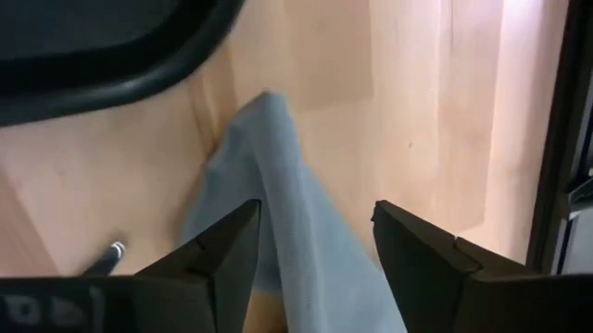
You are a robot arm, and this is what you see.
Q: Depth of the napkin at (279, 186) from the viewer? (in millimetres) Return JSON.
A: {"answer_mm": 168}
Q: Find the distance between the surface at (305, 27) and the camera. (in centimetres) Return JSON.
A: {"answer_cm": 16.9}
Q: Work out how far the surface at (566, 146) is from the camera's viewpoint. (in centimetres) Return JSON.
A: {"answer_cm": 24.6}
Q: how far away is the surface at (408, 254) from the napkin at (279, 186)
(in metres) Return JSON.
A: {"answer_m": 0.096}
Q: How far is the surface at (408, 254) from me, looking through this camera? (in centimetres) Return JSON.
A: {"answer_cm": 8.1}
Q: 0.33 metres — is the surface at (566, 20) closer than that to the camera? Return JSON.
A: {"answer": true}
